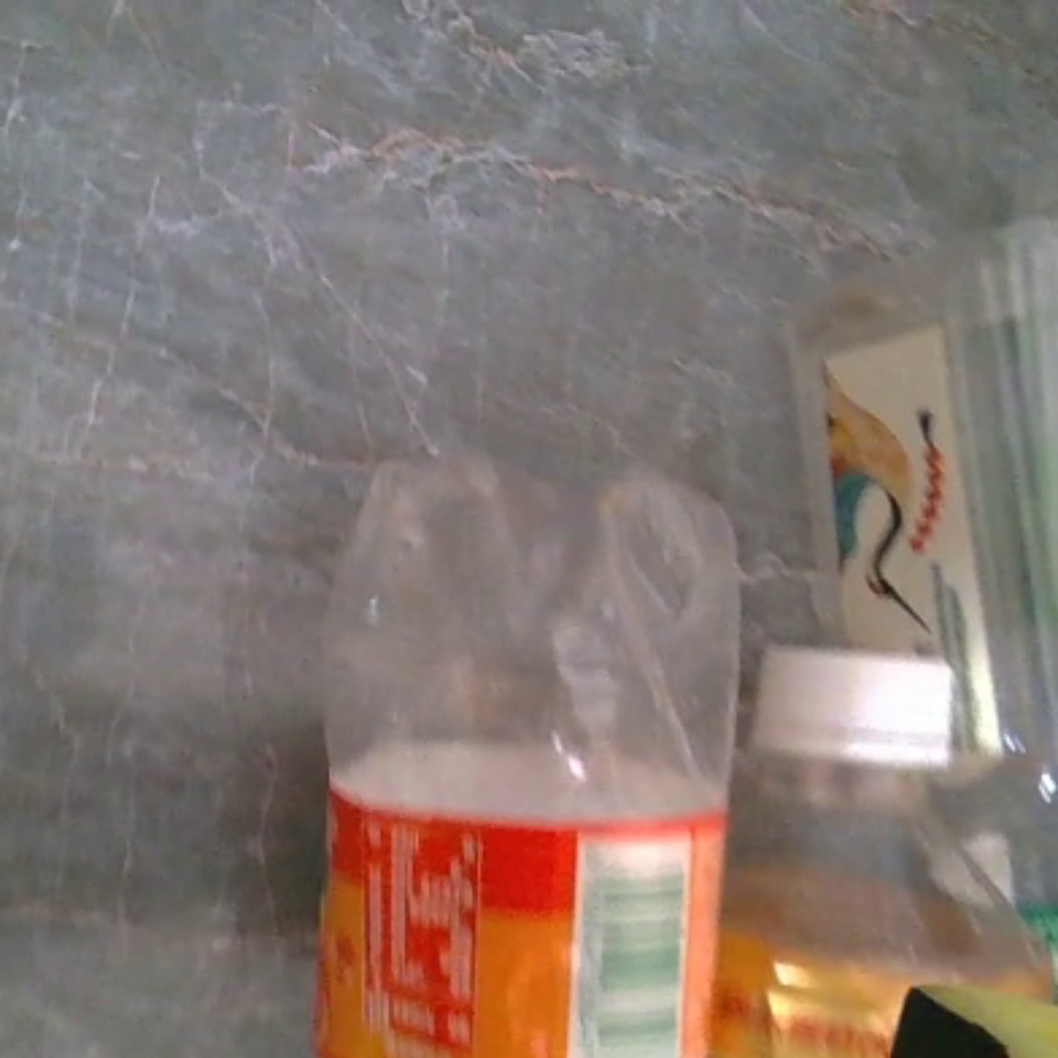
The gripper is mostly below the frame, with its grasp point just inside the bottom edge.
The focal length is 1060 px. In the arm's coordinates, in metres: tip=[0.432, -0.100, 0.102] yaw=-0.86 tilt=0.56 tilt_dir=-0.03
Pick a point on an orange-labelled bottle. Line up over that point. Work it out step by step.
Orange-labelled bottle: at (524, 919)
Spot straight below the gripper: (195, 841)
Error right in the image ≈ 0.029 m
Error up in the image ≈ -0.001 m
Image right, in the arm's axes = (cos(yaw), sin(yaw)) = (cos(-0.86), sin(-0.86)) = (0.652, -0.758)
Image up, in the arm's axes = (-sin(yaw), cos(yaw)) = (0.758, 0.652)
Move = error right × image right + error up × image up = 0.029 × (0.652, -0.758) + (-0.001) × (0.758, 0.652) = (0.018, -0.023) m
Target = tip + move = (0.432, -0.100) + (0.018, -0.023) = (0.450, -0.123) m
Distance to move = √(0.018² + (-0.023)²) = 0.029 m
Lined up before moving (within 0.02 m)? 0.029 ≥ 0.02, so no
